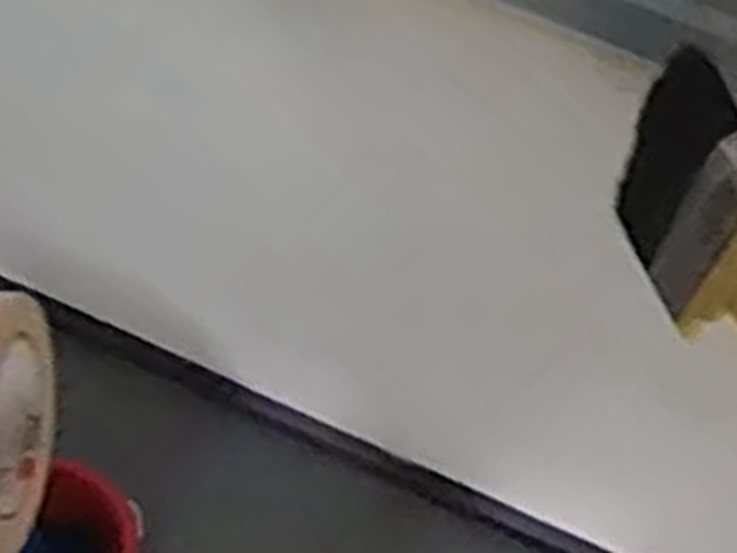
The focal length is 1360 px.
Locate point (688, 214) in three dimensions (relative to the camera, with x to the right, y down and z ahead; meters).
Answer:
(0.127, -0.024, 0.535)

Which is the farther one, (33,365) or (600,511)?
(600,511)

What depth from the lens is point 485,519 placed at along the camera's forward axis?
5.128ft

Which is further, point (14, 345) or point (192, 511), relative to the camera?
point (192, 511)

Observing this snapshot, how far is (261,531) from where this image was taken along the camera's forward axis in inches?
63.03

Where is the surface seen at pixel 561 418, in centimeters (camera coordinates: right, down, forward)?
(21.2, 15.6, 149.2)

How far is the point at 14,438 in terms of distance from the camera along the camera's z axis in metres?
0.615

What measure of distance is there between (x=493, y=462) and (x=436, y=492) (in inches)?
3.23

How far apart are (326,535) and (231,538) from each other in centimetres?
11.1

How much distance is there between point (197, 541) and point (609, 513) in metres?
0.479

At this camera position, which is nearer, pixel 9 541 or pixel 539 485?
pixel 9 541

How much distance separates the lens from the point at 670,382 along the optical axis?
1444 millimetres

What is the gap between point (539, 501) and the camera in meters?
1.533

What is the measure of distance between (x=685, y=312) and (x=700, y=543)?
95.3 centimetres

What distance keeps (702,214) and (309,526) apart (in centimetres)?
113.6

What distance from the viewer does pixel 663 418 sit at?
1.458m

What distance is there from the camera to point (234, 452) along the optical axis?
1.583 metres

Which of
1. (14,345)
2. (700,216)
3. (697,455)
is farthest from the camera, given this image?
(697,455)

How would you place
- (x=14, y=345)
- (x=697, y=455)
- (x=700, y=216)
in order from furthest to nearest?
(x=697, y=455) > (x=14, y=345) > (x=700, y=216)

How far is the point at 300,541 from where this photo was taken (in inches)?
62.94

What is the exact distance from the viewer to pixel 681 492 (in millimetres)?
1469

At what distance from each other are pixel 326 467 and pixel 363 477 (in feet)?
0.147

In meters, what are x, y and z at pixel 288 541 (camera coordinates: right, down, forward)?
(-0.093, 0.311, 1.598)
